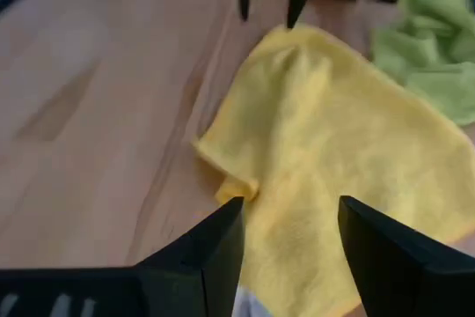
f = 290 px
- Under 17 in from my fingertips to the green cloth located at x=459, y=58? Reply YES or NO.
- YES.
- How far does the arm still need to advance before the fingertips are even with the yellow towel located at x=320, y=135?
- 5.2 in.
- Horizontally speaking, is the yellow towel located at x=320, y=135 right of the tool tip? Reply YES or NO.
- YES.
